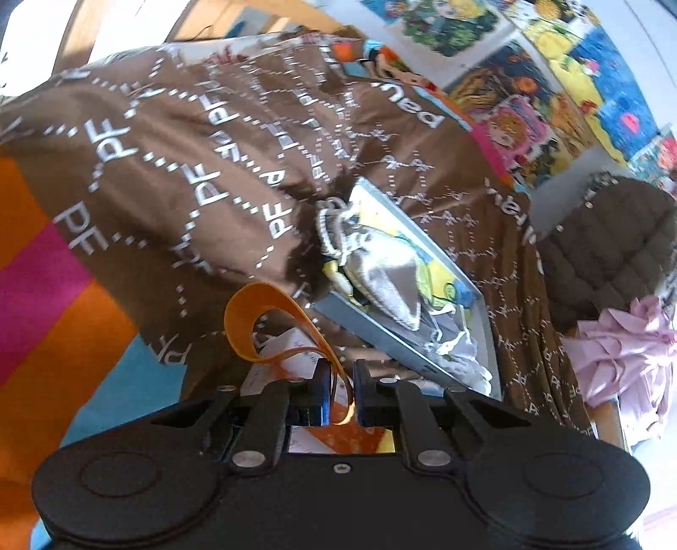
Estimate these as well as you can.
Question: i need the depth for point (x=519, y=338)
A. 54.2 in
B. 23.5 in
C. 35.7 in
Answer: B

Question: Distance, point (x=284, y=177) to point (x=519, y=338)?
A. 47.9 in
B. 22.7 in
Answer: B

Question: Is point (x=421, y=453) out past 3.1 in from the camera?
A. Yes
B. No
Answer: B

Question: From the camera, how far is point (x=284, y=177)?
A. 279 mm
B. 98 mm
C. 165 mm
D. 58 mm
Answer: A

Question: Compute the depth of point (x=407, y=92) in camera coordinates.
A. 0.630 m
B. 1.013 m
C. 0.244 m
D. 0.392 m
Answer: A

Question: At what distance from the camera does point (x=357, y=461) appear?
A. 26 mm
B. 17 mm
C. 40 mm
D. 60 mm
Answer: D

